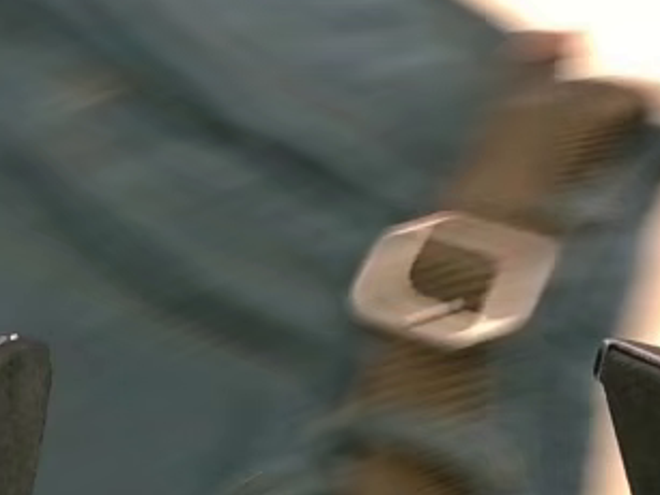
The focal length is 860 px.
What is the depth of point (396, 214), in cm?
28.9
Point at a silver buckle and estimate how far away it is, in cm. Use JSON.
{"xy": [388, 300], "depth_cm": 25.4}
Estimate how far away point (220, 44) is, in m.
0.317
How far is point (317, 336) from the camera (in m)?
0.245
